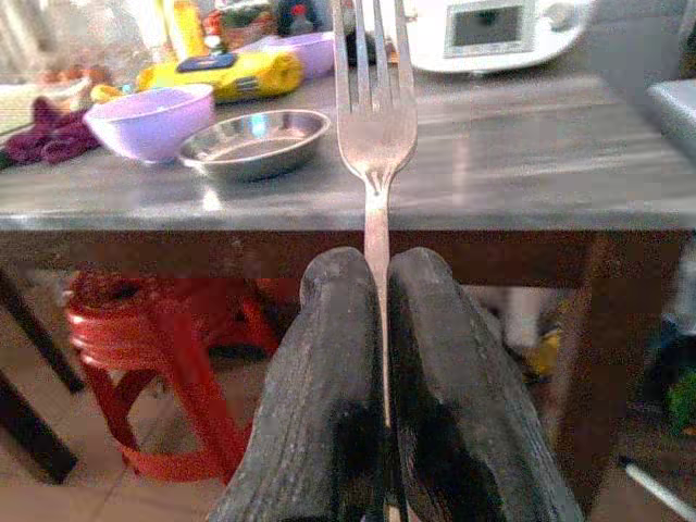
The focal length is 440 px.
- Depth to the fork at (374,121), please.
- It's roughly 13.3 centimeters from the lens.
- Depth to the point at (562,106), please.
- It's roughly 48.7 centimeters from the lens.
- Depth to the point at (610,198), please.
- It's roughly 29.9 centimeters from the lens.
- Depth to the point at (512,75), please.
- It's roughly 63.0 centimeters from the lens.
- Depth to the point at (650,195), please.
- It's roughly 29.5 centimeters from the lens.
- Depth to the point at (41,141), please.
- It's roughly 62.0 centimeters from the lens.
